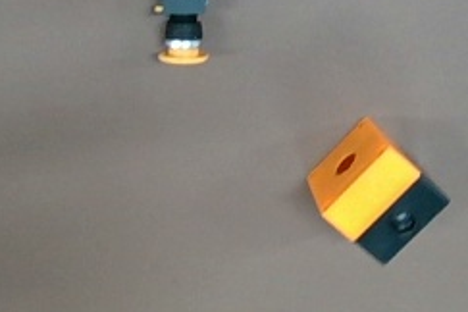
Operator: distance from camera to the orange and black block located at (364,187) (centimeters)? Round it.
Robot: 54 cm.
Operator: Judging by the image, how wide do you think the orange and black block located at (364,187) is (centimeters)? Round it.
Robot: 9 cm.
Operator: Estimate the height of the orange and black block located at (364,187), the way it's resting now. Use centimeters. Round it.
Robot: 8 cm.
